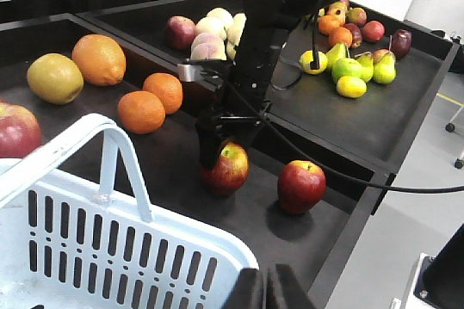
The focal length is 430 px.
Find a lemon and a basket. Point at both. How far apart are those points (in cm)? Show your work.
Lemon: at (54, 77), depth ~ 70.6 cm
Basket: at (100, 262), depth ~ 44.3 cm
Difference in the image plane ~ 30.6 cm
Depth difference = 70.6 - 44.3 = 26.3 cm
Straight-line distance = sqrt(difference in the image plane**2 + depth difference**2) = sqrt(30.6**2 + 26.3**2) = 40.3 cm
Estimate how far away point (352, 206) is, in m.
0.751
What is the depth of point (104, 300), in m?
0.470
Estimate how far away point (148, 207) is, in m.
0.391
